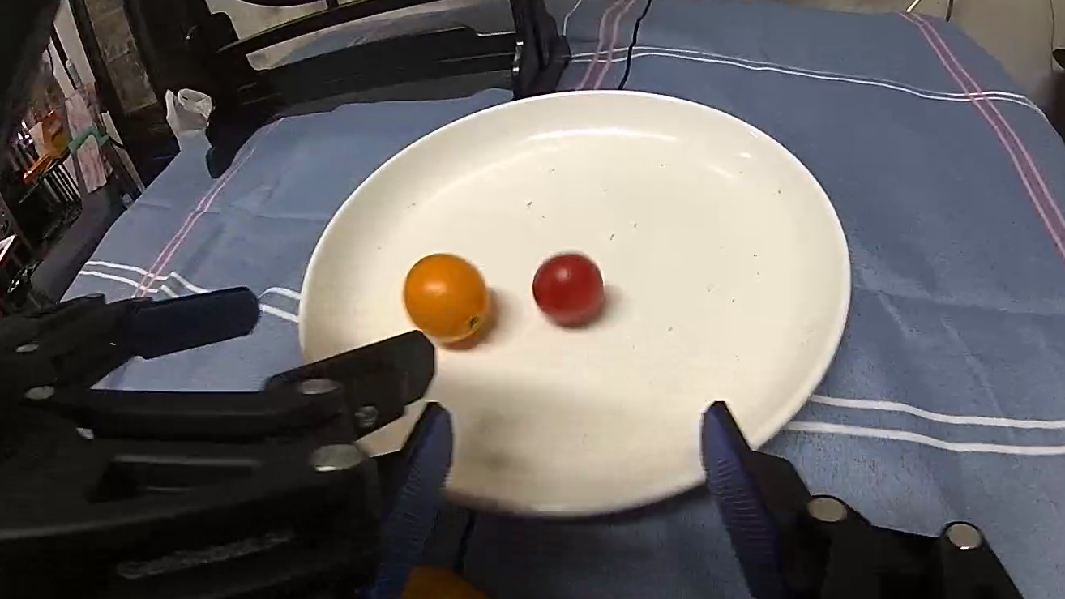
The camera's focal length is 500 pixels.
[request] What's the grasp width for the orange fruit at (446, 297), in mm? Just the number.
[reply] 35
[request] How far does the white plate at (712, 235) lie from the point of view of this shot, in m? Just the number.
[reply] 0.248
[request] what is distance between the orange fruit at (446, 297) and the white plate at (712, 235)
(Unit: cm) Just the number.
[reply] 13.6
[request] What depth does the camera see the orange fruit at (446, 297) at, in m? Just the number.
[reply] 0.197
